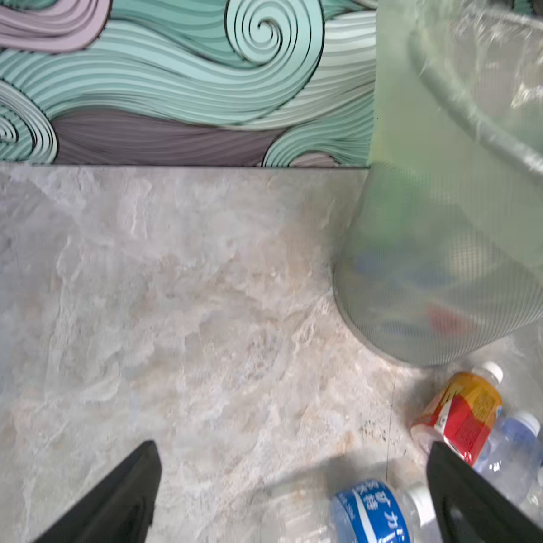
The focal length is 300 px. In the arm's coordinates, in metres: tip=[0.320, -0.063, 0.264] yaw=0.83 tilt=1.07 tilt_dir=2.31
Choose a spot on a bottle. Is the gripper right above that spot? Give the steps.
Bottle: at (458, 419)
Going straight down, the gripper lands at: (253, 480)
Gap right in the image ≈ 0.203 m
Gap up in the image ≈ 0.048 m
Image right, in the arm's axes = (cos(yaw), sin(yaw)) = (cos(0.83), sin(0.83)) = (0.675, 0.738)
Image up, in the arm's axes = (-sin(yaw), cos(yaw)) = (-0.738, 0.675)
Move = gap right × image right + gap up × image up = 0.203 × (0.675, 0.738) + 0.048 × (-0.738, 0.675) = (0.102, 0.182) m
Target = tip + move = (0.320, -0.063) + (0.102, 0.182) = (0.422, 0.119) m
Length of the move = √(0.102² + 0.182²) = 0.209 m
Lined up (within 0.02 m)? 0.209 ≥ 0.02, so no
